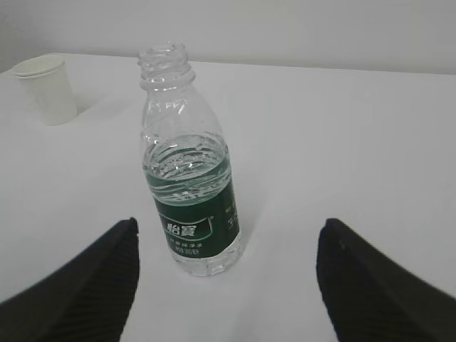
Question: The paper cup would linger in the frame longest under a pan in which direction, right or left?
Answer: Left

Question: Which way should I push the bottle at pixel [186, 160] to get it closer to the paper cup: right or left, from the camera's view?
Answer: Left

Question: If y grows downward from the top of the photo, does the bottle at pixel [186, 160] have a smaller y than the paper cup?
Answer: No

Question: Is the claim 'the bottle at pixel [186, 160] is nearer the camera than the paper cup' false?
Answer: No

